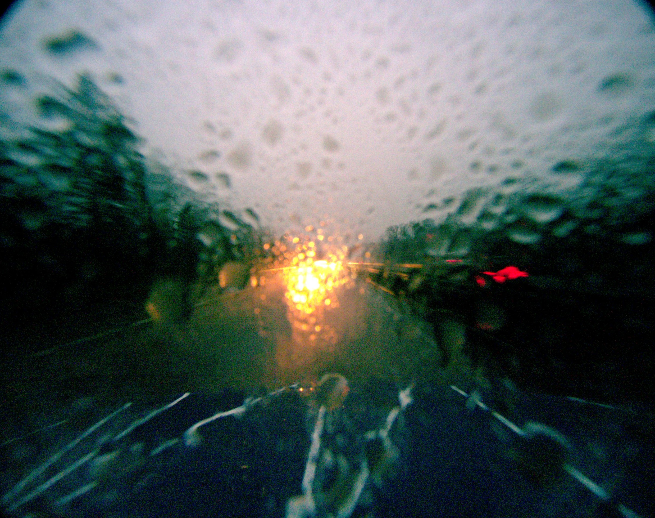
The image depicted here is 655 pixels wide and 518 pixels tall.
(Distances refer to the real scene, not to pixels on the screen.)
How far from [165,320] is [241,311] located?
2235 millimetres

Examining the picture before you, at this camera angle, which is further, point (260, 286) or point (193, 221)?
point (193, 221)

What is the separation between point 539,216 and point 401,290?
36405 millimetres

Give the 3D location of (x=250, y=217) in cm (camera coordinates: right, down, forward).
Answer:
(-2133, -1143, 6695)

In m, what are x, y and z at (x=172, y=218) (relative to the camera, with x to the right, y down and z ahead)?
(-23.04, -5.99, 36.24)

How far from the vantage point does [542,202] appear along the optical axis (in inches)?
1419

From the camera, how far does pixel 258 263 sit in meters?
44.7

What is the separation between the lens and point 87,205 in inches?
1069

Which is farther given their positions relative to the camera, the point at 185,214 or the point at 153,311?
the point at 185,214

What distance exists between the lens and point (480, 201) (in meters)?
57.9

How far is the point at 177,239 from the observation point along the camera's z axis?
118 feet

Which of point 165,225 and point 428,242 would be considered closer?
point 165,225

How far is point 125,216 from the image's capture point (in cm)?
2754

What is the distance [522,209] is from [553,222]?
965cm

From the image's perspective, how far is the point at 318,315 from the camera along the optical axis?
23.4 ft

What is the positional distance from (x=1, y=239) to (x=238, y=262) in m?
33.3

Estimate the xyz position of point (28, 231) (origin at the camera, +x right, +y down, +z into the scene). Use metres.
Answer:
(-16.58, -1.53, 13.57)

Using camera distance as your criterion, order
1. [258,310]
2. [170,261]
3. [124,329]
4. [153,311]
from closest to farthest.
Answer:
[124,329], [258,310], [153,311], [170,261]

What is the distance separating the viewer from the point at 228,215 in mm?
76320

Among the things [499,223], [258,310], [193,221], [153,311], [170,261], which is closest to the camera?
[258,310]

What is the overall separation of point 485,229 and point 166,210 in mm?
69049

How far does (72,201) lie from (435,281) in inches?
1514

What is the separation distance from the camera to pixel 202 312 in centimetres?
888
